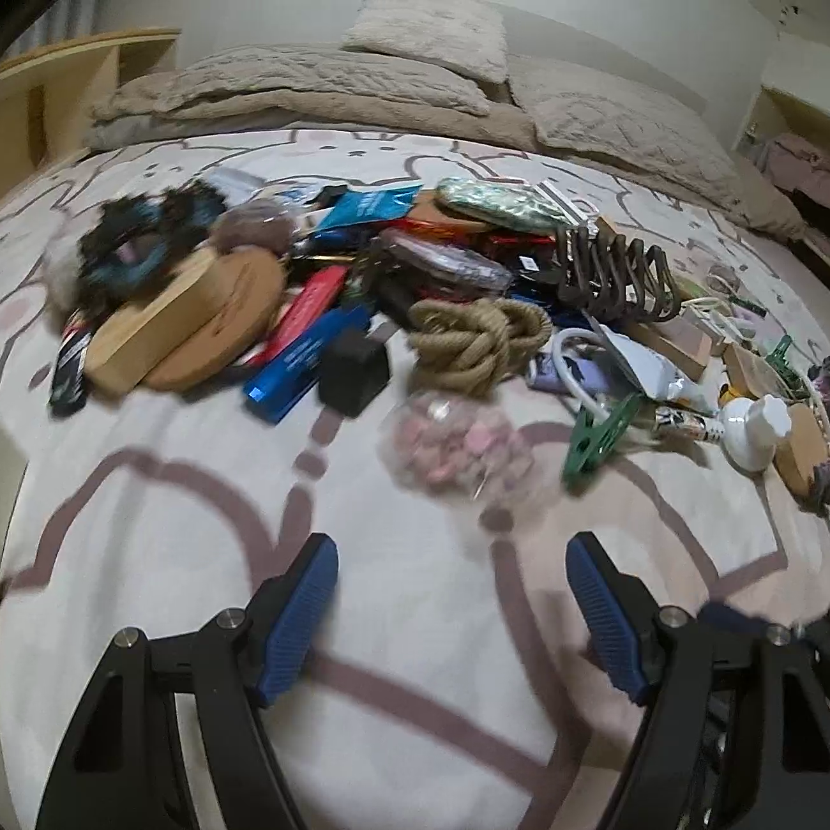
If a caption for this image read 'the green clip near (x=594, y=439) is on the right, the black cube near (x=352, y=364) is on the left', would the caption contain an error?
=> no
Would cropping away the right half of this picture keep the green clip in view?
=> no
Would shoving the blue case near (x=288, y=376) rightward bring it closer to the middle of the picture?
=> yes
